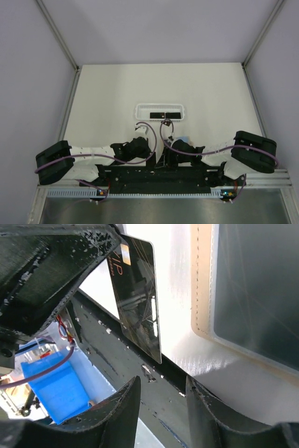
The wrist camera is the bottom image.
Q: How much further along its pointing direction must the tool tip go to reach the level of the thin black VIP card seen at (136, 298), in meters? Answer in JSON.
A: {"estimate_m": 0.036}
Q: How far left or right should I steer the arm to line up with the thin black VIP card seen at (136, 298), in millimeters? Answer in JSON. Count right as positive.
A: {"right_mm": -18}
